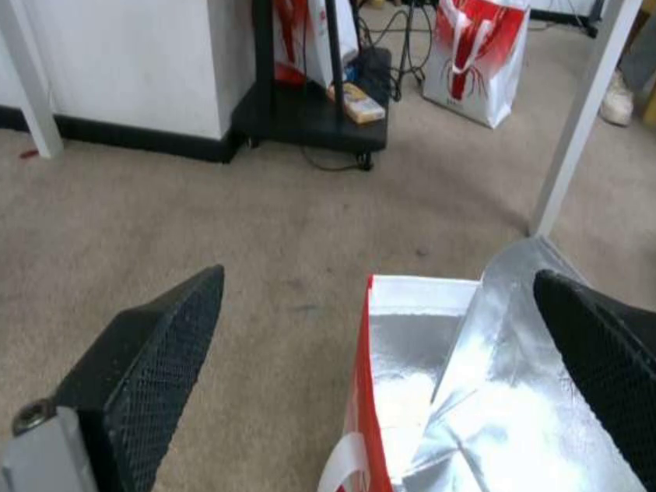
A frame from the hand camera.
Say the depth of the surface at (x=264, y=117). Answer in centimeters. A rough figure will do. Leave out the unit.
106

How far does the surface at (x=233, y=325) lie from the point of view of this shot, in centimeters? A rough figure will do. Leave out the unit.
67

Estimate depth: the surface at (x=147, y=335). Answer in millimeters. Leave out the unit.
83

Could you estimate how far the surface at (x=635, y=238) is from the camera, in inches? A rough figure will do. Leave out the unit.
36

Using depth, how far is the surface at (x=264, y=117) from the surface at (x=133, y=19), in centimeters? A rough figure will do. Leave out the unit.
34

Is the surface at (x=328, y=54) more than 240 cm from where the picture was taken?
Nope

